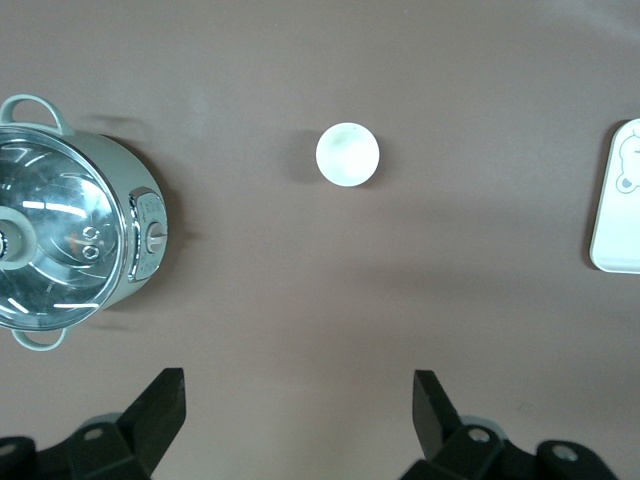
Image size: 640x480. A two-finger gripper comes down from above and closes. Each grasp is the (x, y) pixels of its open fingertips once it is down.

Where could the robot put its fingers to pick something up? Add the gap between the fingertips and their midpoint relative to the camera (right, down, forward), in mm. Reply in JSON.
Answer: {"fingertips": [[327, 127], [365, 184]], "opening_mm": 90, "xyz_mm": [31, -117, 512]}

